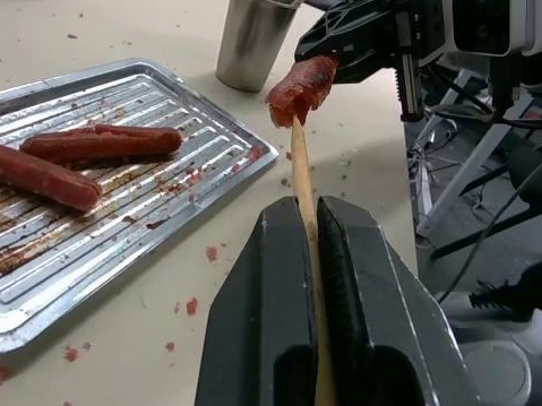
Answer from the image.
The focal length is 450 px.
Question: Compare the depth of the reddish-brown sausage seen at (300, 92) and the point at (50, 49). Which is farther? Tell me briefly.
Answer: I'd go with the point at (50, 49).

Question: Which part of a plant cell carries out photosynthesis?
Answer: The chloroplast.

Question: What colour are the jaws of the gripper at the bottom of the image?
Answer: Black.

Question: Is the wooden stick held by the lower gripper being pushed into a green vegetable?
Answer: No, the stick is pushed into a reddish piece of sausage.

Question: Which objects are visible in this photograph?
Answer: Sausages, a tray, a metal cup, a wooden stick, robot grippers, a table and a shoe.

